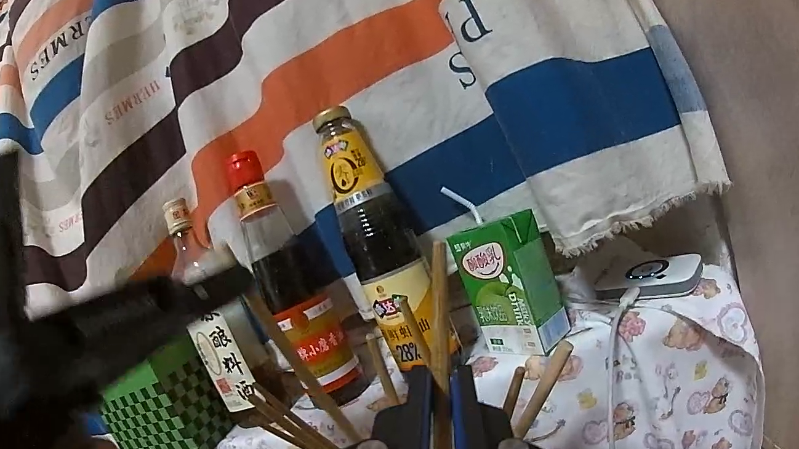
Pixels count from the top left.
How wide is the green milk carton at pixel <502, 264>, for grasping purposes? -> Approximately 7 cm
Tell me how far into the scene the chopstick at pixel <441, 299> sits, measured from the camera. -> Approximately 15 cm
The green milk carton at pixel <502, 264> — how long is it? -> Approximately 11 cm
